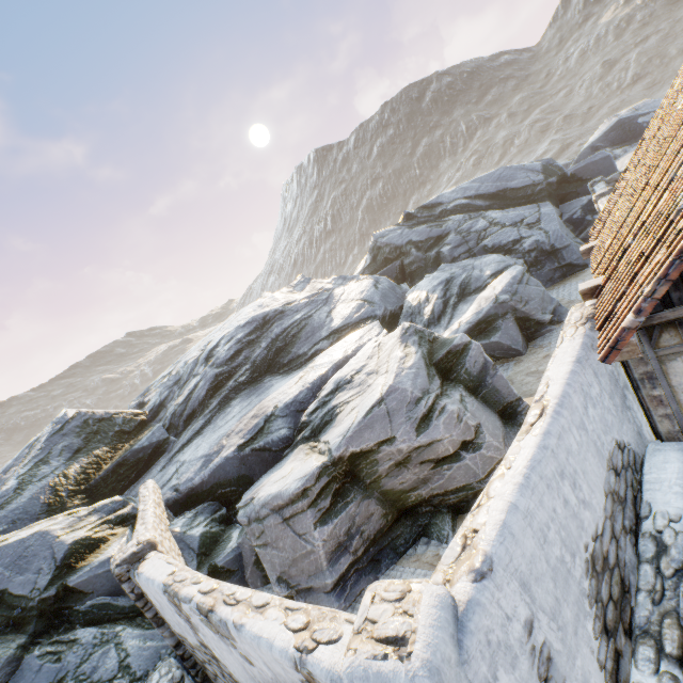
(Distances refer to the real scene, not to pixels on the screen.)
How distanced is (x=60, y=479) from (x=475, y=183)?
89.4 ft

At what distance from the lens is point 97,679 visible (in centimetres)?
642

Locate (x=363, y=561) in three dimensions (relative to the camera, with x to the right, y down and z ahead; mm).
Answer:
(446, 4497, 6969)

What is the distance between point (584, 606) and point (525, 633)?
1.09 metres

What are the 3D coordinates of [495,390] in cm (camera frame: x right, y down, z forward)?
(393, 124, 870)

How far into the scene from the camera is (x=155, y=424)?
15531 millimetres

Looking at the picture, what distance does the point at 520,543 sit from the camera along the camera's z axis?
2844mm

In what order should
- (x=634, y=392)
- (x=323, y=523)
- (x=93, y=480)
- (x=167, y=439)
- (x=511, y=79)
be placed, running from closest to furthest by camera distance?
(x=634, y=392) → (x=323, y=523) → (x=93, y=480) → (x=167, y=439) → (x=511, y=79)

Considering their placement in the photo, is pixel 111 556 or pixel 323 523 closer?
pixel 323 523

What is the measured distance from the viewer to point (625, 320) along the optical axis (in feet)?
12.8

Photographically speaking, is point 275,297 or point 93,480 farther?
point 275,297

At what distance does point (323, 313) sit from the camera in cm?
1753

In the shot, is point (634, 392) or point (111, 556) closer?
point (634, 392)

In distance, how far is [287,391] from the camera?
40.3 ft

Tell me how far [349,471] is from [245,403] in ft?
25.2

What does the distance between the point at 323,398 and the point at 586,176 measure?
2117 cm

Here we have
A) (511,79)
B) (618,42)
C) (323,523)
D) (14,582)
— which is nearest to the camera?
(323,523)

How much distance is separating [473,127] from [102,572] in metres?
94.8

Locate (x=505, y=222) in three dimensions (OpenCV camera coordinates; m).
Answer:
(9.17, -6.66, 19.11)

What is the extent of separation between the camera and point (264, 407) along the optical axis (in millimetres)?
11922

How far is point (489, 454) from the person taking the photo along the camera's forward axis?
22.3 ft

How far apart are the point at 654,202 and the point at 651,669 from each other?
5.60 metres

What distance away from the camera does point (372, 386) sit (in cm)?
827
